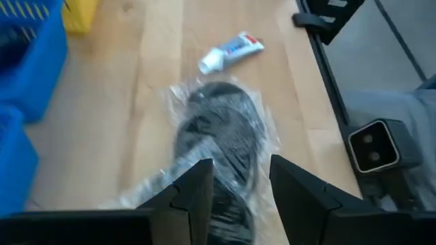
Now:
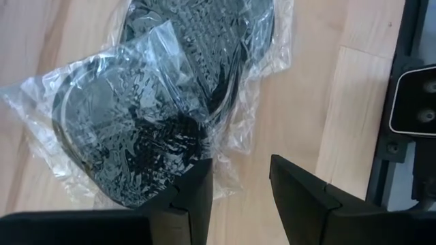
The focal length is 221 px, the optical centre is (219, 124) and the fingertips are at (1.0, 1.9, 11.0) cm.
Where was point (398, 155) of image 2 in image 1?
[376, 189]
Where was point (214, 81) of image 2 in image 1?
[243, 166]
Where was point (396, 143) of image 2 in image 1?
[370, 181]
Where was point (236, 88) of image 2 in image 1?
[256, 168]
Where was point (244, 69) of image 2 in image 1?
[257, 156]
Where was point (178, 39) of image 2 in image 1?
[218, 145]
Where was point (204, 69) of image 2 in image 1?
[236, 160]
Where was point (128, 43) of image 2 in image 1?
[182, 156]
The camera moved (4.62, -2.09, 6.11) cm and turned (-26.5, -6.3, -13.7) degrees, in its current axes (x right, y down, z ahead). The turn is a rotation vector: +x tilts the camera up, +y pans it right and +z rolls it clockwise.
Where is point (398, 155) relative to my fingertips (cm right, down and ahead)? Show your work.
Match in image 1: (376, 189)
Lens distortion: small, but there's too little parallax to triangulate reliably
Depth by eye: about 15.5 cm
Right of the camera = (x - centre x) * depth / focal length = (398 - 219) * 15.5 / 221 = 12.6 cm
Down from the camera = (y - centre y) * depth / focal length = (155 - 124) * 15.5 / 221 = 2.2 cm
Offset = (right, down, depth) - fingertips = (12.6, 2.2, 15.5) - (1.0, 1.9, 11.0) = (11.6, 0.3, 4.5) cm
Between the fingers? no
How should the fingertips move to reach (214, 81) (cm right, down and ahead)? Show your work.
Match in image 1: (243, 166)
Lens distortion: small
Without the rotation = (243, 166) rotated by (26.5, 6.3, 13.7) degrees = (270, 70)
Shift in x = 270 - 214 = 56 px
Pixels from centre = 270 - 219 = 51 px
Depth = (focal length * move right - pixels from centre * move ahead) / shift = (221 * 4.62 - 51 * 6.11) / 56 = (1021.02 - 311.61) / 56 = 709.41 / 56 = 12.7 cm
Right of the camera = (x - centre x) * depth / focal length = (214 - 219) * 12.7 / 221 = -0.3 cm
Down from the camera = (y - centre y) * depth / focal length = (81 - 124) * 12.7 / 221 = -2.5 cm
Offset = (right, down, depth) - fingertips = (-0.3, -2.5, 12.7) - (1.0, 1.9, 11.0) = (-1.3, -4.4, 1.7) cm
Between the fingers? no
